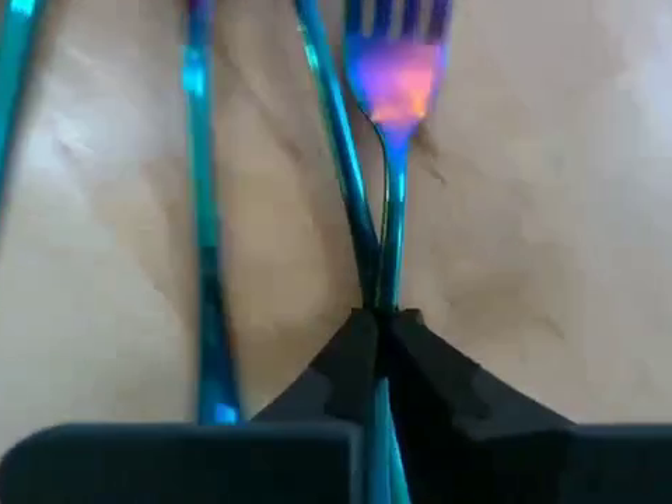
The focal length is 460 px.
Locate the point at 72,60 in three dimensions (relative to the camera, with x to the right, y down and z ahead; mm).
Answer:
(-56, -41, 96)

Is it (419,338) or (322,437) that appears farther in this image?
(419,338)

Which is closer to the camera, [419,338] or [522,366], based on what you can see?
[419,338]

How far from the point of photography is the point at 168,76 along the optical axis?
0.322 feet

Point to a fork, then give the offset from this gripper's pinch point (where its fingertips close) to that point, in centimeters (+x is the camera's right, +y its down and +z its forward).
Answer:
[398, 56], offset (0.2, -6.2, -0.9)

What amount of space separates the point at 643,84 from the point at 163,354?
0.131m

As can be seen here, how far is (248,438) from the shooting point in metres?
0.034

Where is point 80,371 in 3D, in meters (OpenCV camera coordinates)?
(-0.058, 0.027, 0.104)

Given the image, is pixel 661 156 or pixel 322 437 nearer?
pixel 322 437

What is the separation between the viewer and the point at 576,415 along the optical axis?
0.116 metres

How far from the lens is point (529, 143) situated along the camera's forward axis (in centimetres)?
10.7

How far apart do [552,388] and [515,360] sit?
1.3cm

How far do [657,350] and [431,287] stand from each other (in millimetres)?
63

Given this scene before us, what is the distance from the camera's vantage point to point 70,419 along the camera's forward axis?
0.342 feet

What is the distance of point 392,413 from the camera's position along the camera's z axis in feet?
0.300

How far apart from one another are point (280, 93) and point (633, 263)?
0.096m

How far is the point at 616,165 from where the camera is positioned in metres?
0.110

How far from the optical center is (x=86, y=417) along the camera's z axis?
10.5 cm
